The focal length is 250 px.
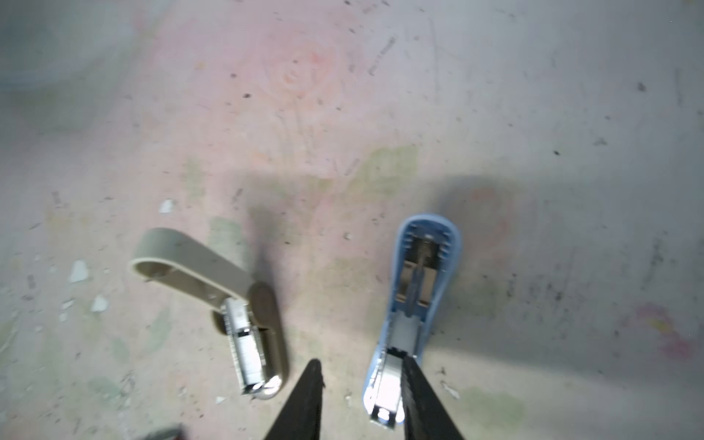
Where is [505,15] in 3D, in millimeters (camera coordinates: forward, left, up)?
(145, -86, 118)

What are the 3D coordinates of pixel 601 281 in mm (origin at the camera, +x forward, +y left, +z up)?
(125, -123, -24)

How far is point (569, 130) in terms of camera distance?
133mm

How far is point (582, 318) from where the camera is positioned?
4.95 inches

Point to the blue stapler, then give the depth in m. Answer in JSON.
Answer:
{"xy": [422, 274], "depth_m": 0.124}

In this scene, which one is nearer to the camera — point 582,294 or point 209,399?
point 582,294

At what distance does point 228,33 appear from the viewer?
0.19 meters

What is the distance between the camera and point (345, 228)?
0.515 ft

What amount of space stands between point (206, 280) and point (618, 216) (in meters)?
0.21

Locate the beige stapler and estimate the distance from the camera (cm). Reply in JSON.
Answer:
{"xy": [198, 267], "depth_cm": 11.9}

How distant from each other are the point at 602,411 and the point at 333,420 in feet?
0.46

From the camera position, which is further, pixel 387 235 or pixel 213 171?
pixel 213 171

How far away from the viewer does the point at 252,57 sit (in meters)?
0.18

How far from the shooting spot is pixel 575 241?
129mm

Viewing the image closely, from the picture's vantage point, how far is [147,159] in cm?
19.8

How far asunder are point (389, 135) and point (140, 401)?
9.94 inches

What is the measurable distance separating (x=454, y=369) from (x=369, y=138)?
0.445 ft

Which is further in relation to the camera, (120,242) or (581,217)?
(120,242)

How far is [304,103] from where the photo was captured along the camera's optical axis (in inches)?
6.69
